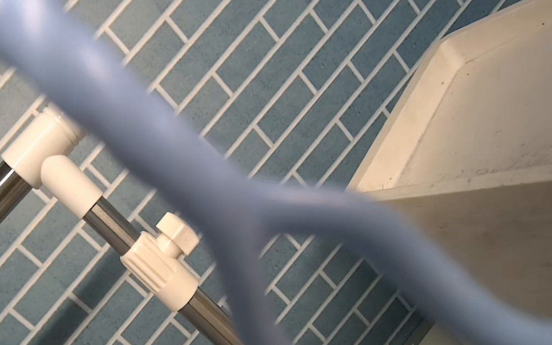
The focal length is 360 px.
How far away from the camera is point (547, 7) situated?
19.06 inches

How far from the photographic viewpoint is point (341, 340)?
22.04 inches

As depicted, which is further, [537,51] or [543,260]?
[537,51]

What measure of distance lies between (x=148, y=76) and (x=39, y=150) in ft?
0.896

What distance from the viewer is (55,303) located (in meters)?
0.379

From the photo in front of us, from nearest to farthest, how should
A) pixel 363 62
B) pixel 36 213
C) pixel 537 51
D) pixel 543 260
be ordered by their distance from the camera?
pixel 543 260 < pixel 36 213 < pixel 537 51 < pixel 363 62

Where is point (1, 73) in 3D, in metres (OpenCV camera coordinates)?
(-0.308, -0.109, 0.372)

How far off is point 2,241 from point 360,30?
537 mm

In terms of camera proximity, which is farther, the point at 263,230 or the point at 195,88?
the point at 195,88

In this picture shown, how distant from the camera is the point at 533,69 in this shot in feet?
1.461

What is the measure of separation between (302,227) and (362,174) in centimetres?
34.7

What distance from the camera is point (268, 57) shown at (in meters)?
0.522

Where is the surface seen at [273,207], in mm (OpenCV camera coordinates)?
(-1, 6, 70)

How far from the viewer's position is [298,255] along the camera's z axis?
0.534 meters

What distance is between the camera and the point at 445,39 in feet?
1.772

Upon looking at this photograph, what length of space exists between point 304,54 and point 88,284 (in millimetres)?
400

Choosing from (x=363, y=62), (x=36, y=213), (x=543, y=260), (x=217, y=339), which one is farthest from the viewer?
(x=363, y=62)

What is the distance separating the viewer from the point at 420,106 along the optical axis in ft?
1.614

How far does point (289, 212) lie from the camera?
72 millimetres

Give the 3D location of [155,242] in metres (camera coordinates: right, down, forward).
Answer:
(-0.079, 0.042, 0.226)

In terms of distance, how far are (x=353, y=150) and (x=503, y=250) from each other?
0.259 metres

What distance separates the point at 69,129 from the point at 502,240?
1.089 feet

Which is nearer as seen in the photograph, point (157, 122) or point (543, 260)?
point (157, 122)
